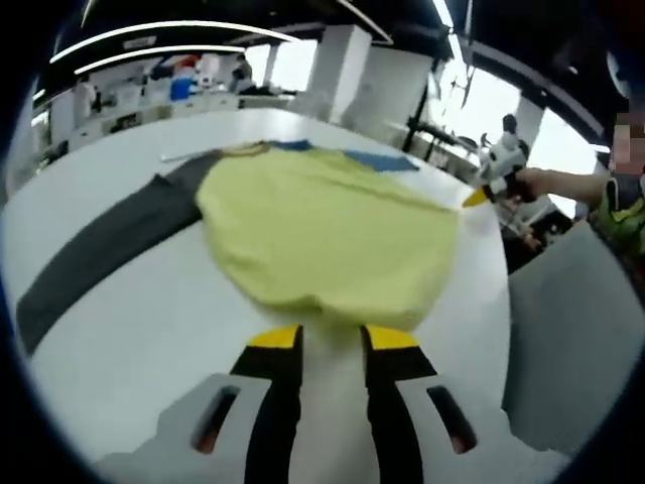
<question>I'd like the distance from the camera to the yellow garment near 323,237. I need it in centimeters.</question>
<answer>22.2 centimetres</answer>
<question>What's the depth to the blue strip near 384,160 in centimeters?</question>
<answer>54.0 centimetres</answer>
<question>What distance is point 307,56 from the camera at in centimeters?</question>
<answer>385.7 centimetres</answer>
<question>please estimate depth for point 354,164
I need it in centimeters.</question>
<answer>41.0 centimetres</answer>
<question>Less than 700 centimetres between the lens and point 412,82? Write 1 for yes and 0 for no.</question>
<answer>1</answer>
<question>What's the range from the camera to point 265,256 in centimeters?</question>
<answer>18.0 centimetres</answer>
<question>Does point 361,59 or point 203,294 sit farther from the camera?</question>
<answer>Point 361,59</answer>
